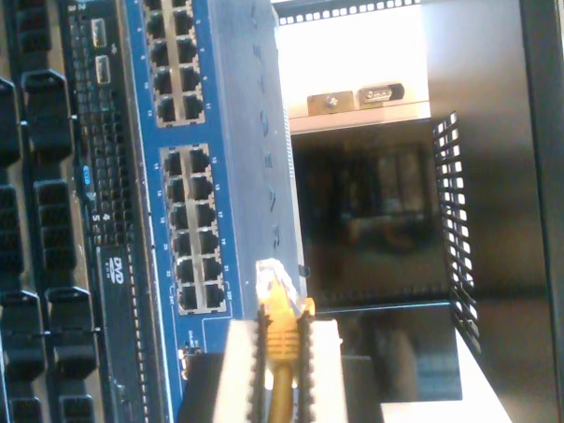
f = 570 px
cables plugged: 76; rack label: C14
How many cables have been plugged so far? 76 cables
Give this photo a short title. Gripper holding a network cable
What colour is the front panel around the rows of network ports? Blue
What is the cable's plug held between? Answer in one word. Jaws
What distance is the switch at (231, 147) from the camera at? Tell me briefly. The scene depth at the switch at (231, 147) is 30 centimetres.
